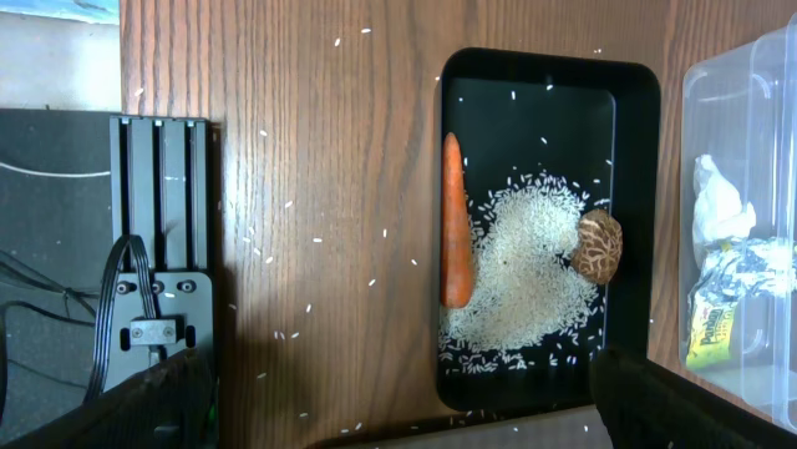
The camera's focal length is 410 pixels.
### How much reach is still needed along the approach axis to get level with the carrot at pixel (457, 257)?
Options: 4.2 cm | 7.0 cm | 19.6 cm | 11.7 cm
19.6 cm

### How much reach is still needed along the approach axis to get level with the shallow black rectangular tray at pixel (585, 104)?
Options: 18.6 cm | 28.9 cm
28.9 cm

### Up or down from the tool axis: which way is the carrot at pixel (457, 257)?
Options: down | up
down

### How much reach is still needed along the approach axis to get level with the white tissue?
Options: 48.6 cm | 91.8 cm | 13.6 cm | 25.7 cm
25.7 cm

